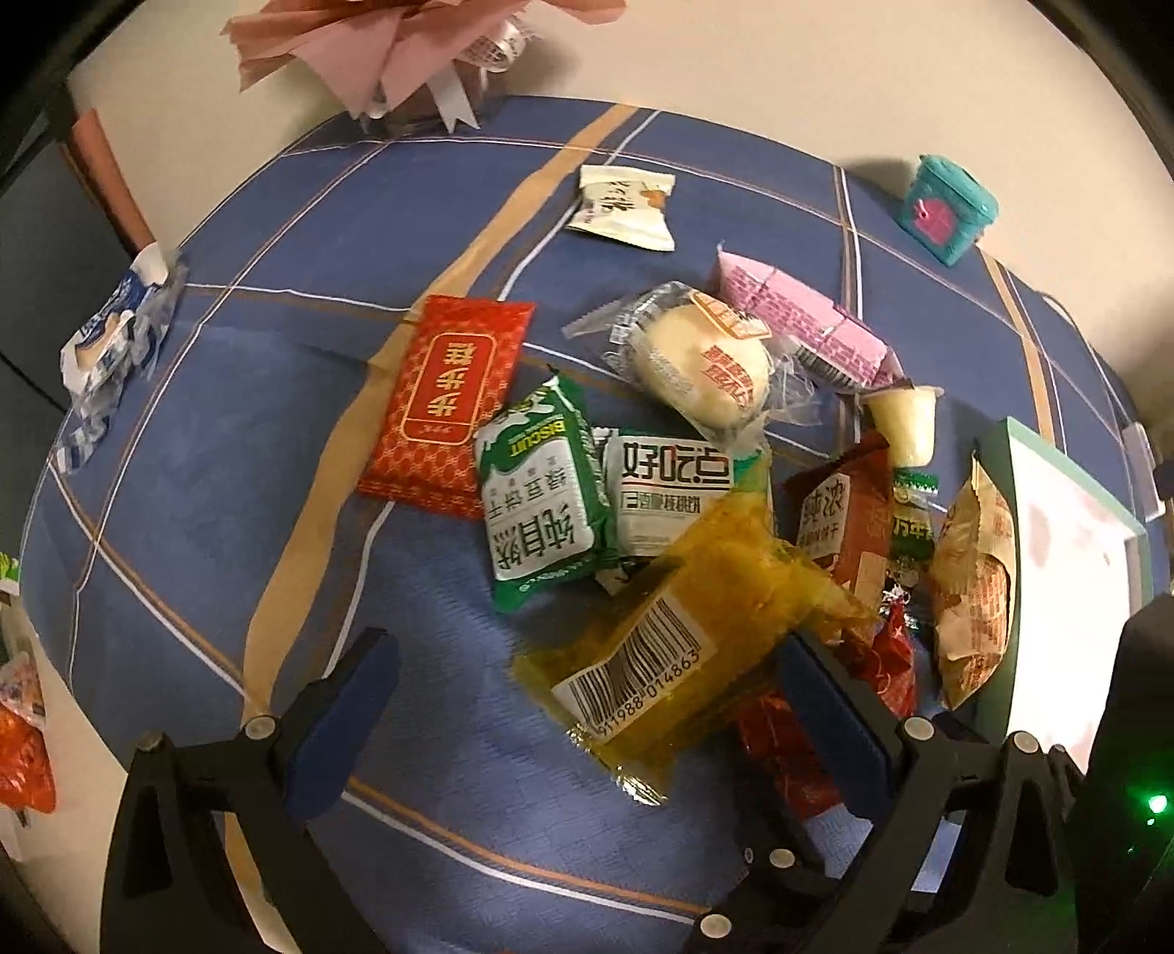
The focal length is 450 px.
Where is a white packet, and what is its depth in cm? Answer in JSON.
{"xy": [670, 492], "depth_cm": 15.8}
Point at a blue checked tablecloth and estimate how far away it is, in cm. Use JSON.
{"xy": [293, 453], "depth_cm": 18.5}
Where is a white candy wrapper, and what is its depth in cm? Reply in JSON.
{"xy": [624, 208], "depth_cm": 22.5}
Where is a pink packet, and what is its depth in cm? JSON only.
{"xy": [798, 321], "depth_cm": 16.6}
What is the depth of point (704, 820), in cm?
13.6
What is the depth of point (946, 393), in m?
0.208
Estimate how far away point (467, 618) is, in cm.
16.3
